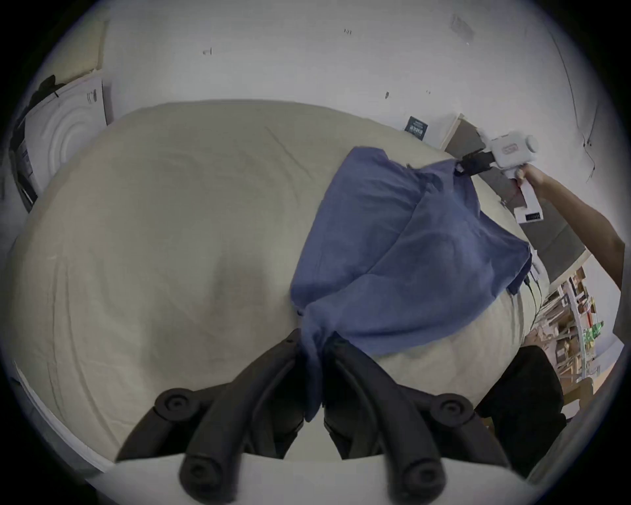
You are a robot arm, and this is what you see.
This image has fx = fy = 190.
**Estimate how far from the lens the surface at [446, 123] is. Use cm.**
90.6

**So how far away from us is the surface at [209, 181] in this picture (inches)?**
8.4

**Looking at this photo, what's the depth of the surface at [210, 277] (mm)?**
148

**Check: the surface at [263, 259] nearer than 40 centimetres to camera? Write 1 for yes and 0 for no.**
1

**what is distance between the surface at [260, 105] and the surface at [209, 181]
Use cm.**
62.5

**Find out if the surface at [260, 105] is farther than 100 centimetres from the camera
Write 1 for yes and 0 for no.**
0

